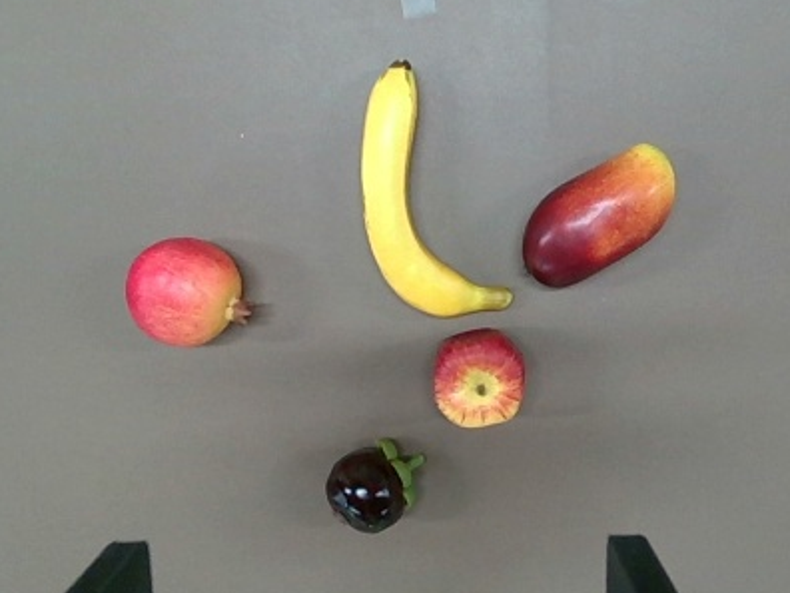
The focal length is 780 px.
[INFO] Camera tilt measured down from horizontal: 78°
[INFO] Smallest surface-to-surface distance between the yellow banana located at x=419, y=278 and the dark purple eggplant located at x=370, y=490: 101 mm
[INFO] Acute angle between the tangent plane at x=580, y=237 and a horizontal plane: 7°
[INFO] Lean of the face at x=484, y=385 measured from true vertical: 82°
